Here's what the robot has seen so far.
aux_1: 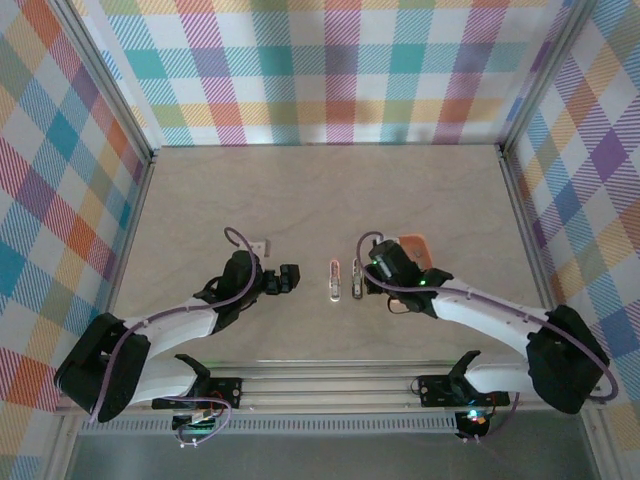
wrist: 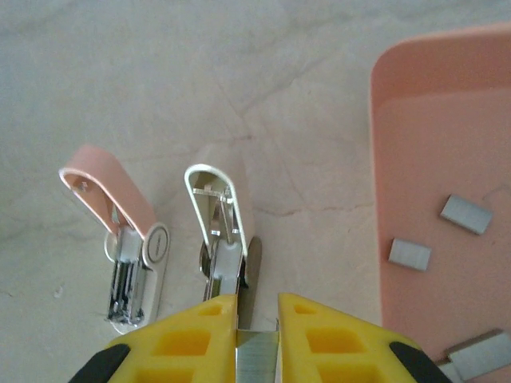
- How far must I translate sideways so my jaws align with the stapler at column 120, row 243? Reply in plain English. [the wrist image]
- It's 7.6 cm to the left.
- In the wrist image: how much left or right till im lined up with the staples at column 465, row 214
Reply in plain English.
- Estimate: 10.5 cm to the right.
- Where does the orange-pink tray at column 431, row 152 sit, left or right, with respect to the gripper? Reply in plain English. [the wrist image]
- Hmm, right.
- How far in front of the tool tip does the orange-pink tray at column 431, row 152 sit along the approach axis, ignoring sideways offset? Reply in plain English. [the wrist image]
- That'd be 9.4 cm.
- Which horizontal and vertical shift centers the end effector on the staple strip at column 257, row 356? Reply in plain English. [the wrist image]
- Slide 0.0 cm to the right and 1.5 cm down.
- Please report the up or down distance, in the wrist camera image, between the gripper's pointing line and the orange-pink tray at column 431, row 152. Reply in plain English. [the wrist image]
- Target offset 1.7 cm up.
